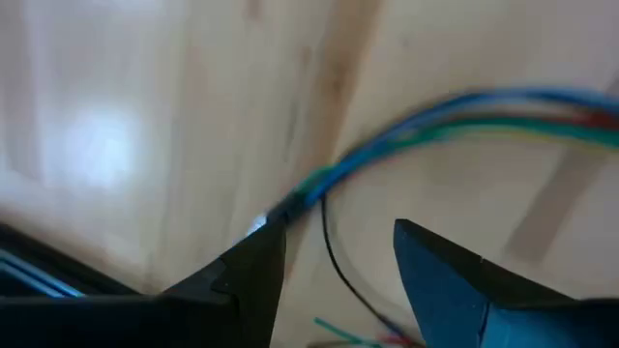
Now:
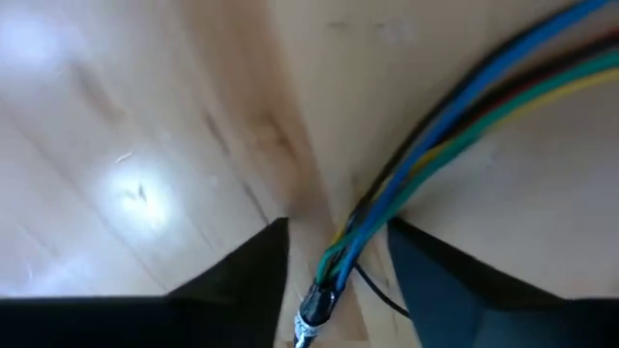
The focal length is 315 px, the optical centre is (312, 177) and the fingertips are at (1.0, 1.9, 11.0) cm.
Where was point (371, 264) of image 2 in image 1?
[334, 204]
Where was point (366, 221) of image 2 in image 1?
[351, 161]
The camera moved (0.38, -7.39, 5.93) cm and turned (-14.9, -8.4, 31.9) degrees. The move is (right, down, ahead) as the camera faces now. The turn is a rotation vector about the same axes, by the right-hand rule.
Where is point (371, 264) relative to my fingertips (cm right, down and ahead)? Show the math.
Match in image 1: (334, 204)
Lens distortion: small
Without the rotation = (334, 204) rotated by (14.9, 8.4, -31.9) degrees = (368, 96)
Disparity in y = 96 - 264 = -168 px
Pixels from centre = 96 - 177 = -81 px
Depth = (focal length * move down - pixels from centre * move ahead) / disparity = (315 * (-7.39) - (-81) * 5.93) / (-168) = (-2327.85 - (-480.33)) / (-168) = -1847.52 / (-168) = 11.0 cm
Right of the camera = (x - centre x) * depth / focal length = (371 - 312) * 11.0 / 315 = 2.1 cm
Down from the camera = (y - centre y) * depth / focal length = (264 - 177) * 11.0 / 315 = 3.0 cm
Offset = (right, down, depth) - fingertips = (2.1, 3.0, 11.0) - (1.0, 1.9, 11.0) = (1.1, 1.1, 0.0) cm
Would closing now pinch that exact spot? maybe
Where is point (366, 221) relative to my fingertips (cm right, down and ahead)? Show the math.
Match in image 1: (351, 161)
Lens distortion: small
Without the rotation = (351, 161) rotated by (14.9, 8.4, -31.9) degrees = (361, 45)
Disparity in y = 45 - 221 = -176 px
Pixels from centre = 45 - 177 = -132 px
Depth = (focal length * move down - pixels from centre * move ahead) / disparity = (315 * (-7.39) - (-132) * 5.93) / (-176) = (-2327.85 - (-782.76)) / (-176) = -1545.09 / (-176) = 8.8 cm
Right of the camera = (x - centre x) * depth / focal length = (366 - 312) * 8.8 / 315 = 1.5 cm
Down from the camera = (y - centre y) * depth / focal length = (221 - 177) * 8.8 / 315 = 1.2 cm
Offset = (right, down, depth) - fingertips = (1.5, 1.2, 8.8) - (1.0, 1.9, 11.0) = (0.5, -0.7, -2.2) cm
Would closing now pinch that exact spot? maybe
